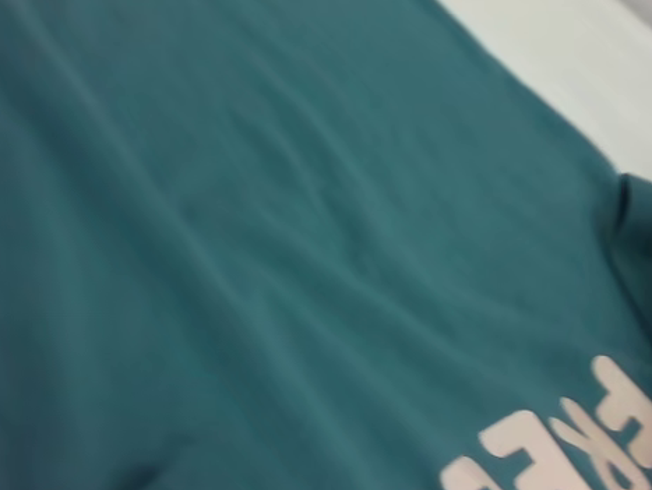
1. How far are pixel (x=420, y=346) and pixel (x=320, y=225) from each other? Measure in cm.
roughly 6.7 centimeters
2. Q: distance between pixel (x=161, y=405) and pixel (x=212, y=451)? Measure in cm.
roughly 2.2 centimeters
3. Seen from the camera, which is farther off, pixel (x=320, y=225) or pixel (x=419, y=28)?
pixel (x=419, y=28)
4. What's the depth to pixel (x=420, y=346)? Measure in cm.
roughly 33.6 centimeters
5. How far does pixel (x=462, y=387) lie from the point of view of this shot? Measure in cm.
roughly 33.6 centimeters
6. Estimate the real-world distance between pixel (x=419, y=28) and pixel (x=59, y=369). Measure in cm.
roughly 39.1 centimeters
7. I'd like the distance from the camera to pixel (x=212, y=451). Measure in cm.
roughly 24.7 centimeters
